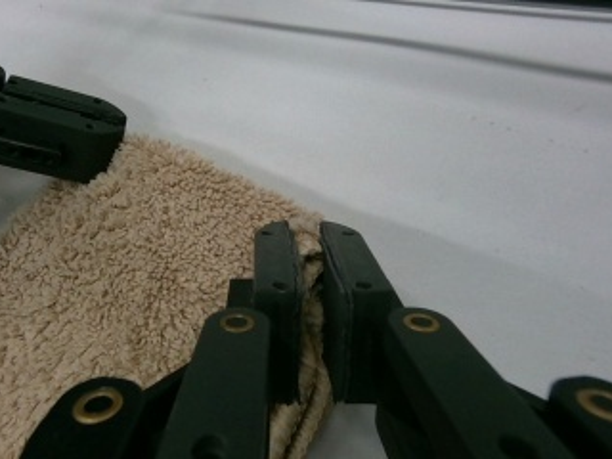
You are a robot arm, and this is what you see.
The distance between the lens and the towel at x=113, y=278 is 4 in.
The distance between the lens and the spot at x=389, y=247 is 5 in.
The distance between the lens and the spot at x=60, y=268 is 4 in.
